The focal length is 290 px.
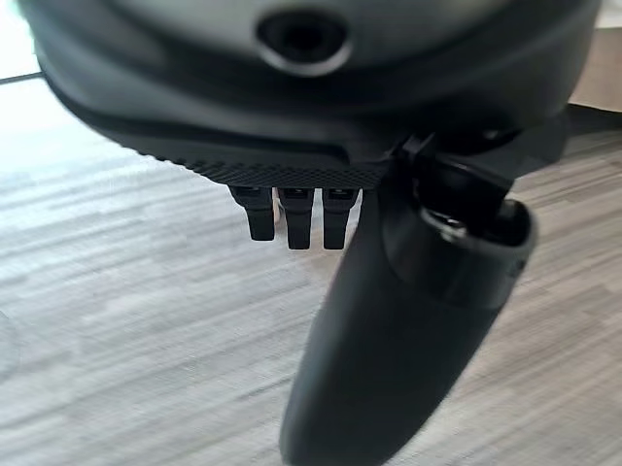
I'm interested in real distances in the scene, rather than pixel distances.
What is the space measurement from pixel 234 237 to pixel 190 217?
163mm

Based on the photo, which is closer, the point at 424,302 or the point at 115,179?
the point at 424,302

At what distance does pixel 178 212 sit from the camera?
87.3cm

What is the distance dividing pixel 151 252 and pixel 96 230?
0.209m

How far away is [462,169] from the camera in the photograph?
0.188 feet

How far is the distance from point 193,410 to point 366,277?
0.613 metres

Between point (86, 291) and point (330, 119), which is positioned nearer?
point (330, 119)

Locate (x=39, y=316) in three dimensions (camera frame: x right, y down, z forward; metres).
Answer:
(-0.662, 0.166, 0.678)

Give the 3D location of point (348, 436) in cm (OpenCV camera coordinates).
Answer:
(0.7, 5.7, 8.7)

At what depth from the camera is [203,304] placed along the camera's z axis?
2.246 ft

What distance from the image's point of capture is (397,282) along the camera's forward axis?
6.4cm

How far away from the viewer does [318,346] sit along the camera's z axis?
0.085 m

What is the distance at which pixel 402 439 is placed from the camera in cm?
8.6

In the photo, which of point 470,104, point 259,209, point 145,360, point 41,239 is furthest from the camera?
point 41,239

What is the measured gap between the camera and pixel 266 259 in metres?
0.753

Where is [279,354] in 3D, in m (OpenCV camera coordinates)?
(-0.093, 0.226, 0.603)

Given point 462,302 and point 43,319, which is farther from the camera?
point 43,319

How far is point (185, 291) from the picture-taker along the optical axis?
707mm

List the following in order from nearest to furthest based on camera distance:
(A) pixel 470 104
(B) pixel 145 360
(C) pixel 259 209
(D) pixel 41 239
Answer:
(A) pixel 470 104 < (C) pixel 259 209 < (B) pixel 145 360 < (D) pixel 41 239

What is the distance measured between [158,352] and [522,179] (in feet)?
3.633

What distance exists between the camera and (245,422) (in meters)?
0.526

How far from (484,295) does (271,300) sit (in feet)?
2.152

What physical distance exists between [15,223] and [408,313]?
125.9 cm
